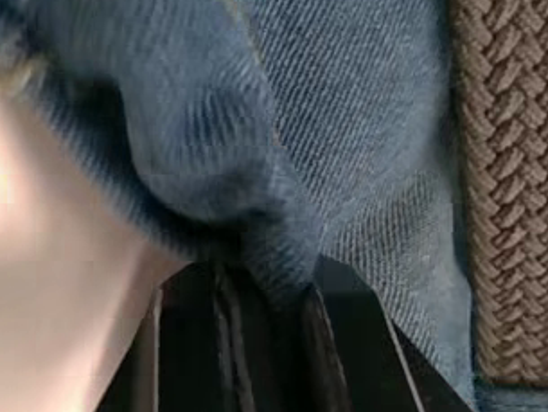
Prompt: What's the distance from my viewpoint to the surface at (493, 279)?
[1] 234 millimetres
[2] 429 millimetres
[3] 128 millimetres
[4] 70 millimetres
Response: 3

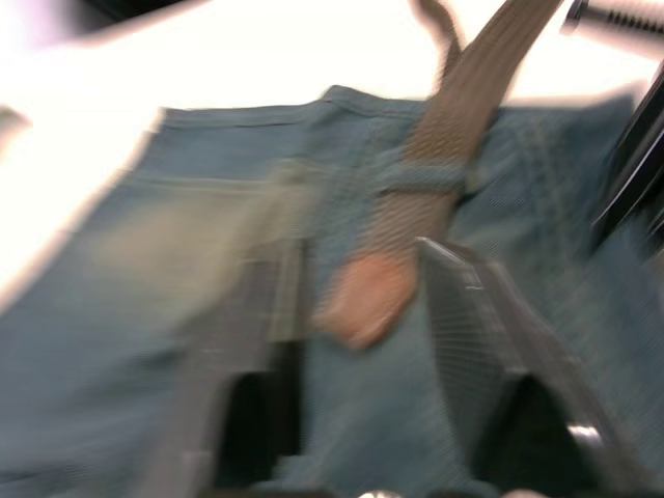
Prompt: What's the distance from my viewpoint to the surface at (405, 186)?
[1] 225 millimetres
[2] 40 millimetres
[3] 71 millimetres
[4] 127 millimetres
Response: 1

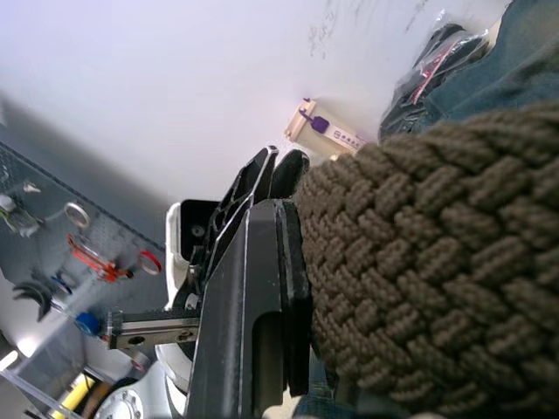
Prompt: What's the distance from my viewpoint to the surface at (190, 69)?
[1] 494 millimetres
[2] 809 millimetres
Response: 2

